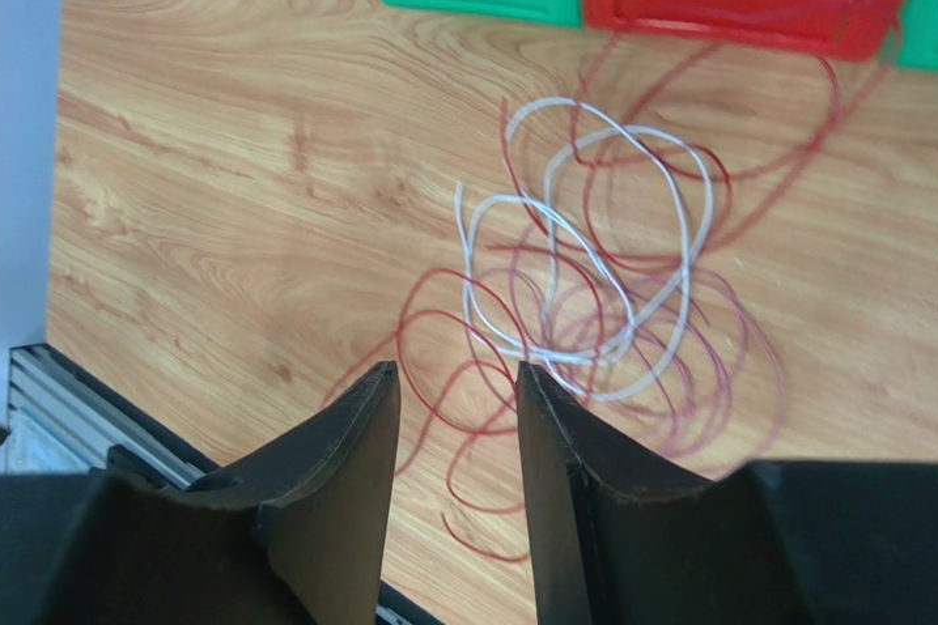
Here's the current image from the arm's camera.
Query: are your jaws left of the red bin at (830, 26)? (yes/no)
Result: Yes
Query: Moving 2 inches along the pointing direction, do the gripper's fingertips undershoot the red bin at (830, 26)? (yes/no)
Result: Yes
